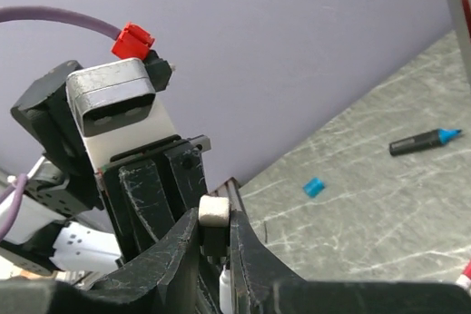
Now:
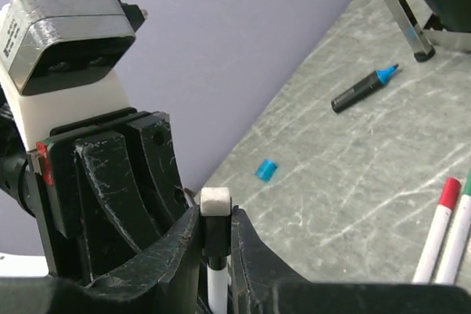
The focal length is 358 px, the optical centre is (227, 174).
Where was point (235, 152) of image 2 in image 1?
[286, 158]
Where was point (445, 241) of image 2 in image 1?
hidden
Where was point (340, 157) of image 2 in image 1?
[385, 199]
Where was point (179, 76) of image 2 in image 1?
[254, 80]
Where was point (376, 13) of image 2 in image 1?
[454, 66]
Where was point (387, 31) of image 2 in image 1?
[459, 90]
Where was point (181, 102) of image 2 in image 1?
[250, 103]
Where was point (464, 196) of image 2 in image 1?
out of view
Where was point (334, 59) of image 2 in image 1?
[402, 100]
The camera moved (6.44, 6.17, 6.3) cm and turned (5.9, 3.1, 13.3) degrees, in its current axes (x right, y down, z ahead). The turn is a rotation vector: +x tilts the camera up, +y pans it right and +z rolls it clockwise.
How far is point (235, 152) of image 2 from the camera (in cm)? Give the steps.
In image 1: (286, 158)
Lens distortion: small
Without the rotation = (286, 158) rotated by (-5.9, -3.1, -13.3) degrees = (265, 184)
Shift in y = 184 - 152 = 32 px
Pixels from centre = 184 - 174 = 10 px
Depth = (focal length × move down - pixels from centre × move ahead) / shift = (358 × 6.17 - 10 × 6.3) / 32 = (2208.86 - 63) / 32 = 2145.86 / 32 = 67.1 cm
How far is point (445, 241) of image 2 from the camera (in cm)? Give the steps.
In image 1: hidden, so can't triangulate
Depth ≈ 32.1 cm
